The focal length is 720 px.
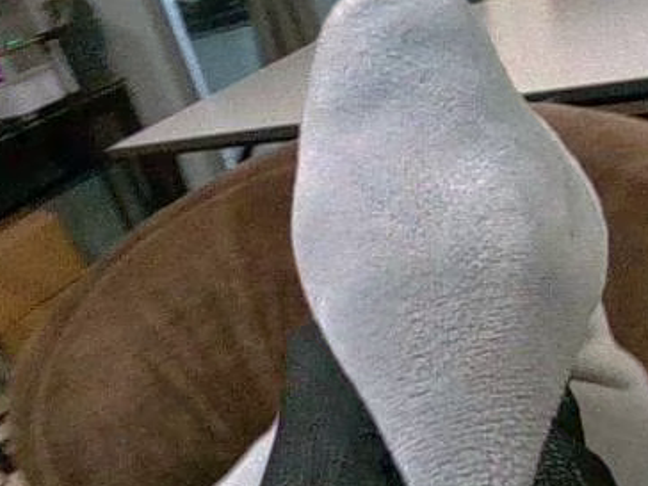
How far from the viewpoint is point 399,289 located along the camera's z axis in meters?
0.067

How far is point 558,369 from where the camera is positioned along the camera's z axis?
0.207 feet

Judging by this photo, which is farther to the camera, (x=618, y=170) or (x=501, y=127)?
(x=618, y=170)

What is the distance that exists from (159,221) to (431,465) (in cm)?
86.6

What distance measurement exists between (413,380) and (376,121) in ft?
0.086

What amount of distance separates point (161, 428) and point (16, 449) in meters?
0.162

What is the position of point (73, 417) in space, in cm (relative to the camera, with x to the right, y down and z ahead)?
(-27.9, 19.6, 80.5)

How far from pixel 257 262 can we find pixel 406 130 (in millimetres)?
778

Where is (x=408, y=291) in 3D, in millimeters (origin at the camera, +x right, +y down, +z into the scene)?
(8, 4, 66)

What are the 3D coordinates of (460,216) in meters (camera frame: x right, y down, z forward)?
(0.012, -0.002, 0.065)

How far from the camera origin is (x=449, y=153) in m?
0.068

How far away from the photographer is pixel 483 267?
0.063 metres

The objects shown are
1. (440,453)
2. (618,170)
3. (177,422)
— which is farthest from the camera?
(177,422)

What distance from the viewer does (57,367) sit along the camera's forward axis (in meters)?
0.818

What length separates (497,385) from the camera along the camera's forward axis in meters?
0.061

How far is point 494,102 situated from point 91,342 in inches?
32.20

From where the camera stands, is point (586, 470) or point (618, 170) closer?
point (586, 470)

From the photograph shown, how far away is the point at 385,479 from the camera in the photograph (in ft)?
0.200

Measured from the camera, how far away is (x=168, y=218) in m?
0.898

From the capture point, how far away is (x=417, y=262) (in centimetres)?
6.6

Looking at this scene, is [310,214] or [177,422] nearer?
[310,214]

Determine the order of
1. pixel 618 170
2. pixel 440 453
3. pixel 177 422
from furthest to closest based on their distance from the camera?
pixel 177 422 → pixel 618 170 → pixel 440 453
